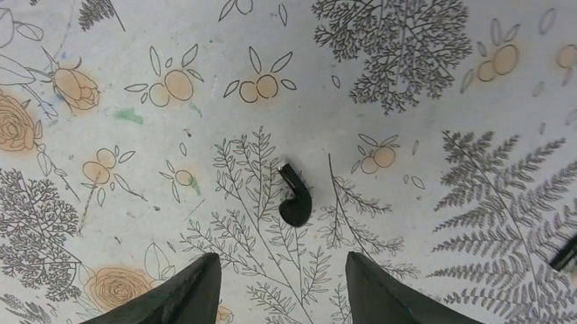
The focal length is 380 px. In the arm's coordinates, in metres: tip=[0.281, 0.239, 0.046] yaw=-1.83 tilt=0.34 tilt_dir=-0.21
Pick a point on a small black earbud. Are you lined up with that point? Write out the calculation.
Small black earbud: at (295, 209)
Where the gripper would land: (284, 211)
Gap right in the picture: about 0.006 m
Gap up in the picture: about 0.002 m
Picture right, in the arm's axes = (cos(yaw), sin(yaw)) = (cos(-1.83), sin(-1.83)) = (-0.256, -0.967)
Picture up, in the arm's axes = (-sin(yaw), cos(yaw)) = (0.967, -0.256)
Move = gap right * picture right + gap up * picture up = 0.006 * (-0.256, -0.967) + 0.002 * (0.967, -0.256) = (0.000, -0.006) m
Goal = tip + move = (0.281, 0.239) + (0.000, -0.006) = (0.281, 0.233) m
Distance to move = sqrt(0.000^2 + (-0.006)^2) = 0.006 m
Lined up (within 0.02 m)? 0.006 < 0.02, so yes
